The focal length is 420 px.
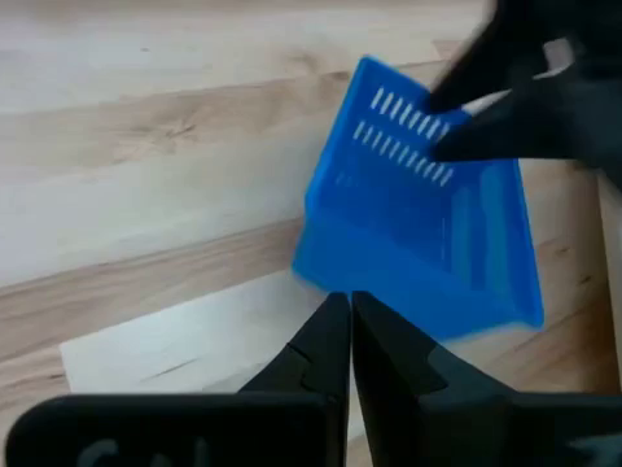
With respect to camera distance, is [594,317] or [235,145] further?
[594,317]

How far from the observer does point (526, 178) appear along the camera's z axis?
0.34 meters

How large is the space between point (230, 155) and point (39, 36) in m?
0.13

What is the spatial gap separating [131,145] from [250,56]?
0.11 metres

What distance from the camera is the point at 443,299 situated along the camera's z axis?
180mm

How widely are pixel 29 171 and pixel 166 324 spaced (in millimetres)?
108

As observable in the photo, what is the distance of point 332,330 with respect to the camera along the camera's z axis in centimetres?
8.0

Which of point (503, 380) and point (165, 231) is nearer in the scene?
point (165, 231)

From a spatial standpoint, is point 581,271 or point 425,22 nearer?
point 581,271

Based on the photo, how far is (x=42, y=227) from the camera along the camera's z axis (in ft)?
0.69

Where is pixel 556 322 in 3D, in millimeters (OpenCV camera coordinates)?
(172, 62, 292)

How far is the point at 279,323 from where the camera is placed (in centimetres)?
23.0

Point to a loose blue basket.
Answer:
(421, 245)

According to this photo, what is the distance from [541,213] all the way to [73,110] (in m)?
0.34

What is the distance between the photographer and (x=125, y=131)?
24.4 cm

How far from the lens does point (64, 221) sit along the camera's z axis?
21.4 centimetres

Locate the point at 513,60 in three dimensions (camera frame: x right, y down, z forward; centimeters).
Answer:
(11.4, -9.7, 23.5)

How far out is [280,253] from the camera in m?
0.25
